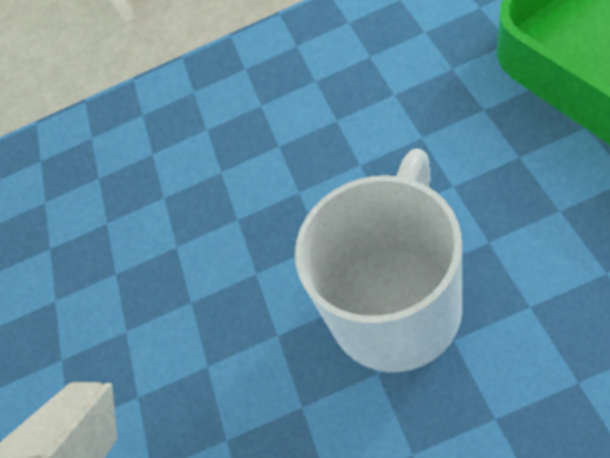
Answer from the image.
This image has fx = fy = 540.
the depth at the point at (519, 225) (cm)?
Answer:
~32.1 cm.
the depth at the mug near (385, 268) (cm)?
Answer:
~32.5 cm.
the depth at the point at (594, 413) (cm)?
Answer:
~26.0 cm.
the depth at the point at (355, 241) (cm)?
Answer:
~31.3 cm.
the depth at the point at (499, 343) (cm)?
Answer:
~28.9 cm.
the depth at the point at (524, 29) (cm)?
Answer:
~39.5 cm.
